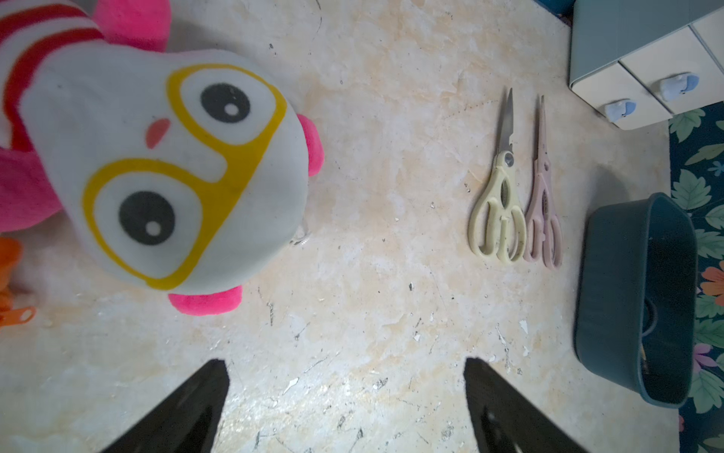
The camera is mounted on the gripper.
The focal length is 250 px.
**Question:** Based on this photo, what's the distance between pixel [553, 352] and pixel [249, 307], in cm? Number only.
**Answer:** 37.9

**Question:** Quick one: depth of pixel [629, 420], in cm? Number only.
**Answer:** 39.5

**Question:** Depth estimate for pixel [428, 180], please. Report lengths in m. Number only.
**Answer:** 0.258

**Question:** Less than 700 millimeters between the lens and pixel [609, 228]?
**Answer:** Yes.

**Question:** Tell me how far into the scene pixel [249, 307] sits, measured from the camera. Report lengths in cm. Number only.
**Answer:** 18.7

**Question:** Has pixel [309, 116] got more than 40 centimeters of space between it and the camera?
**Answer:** No.

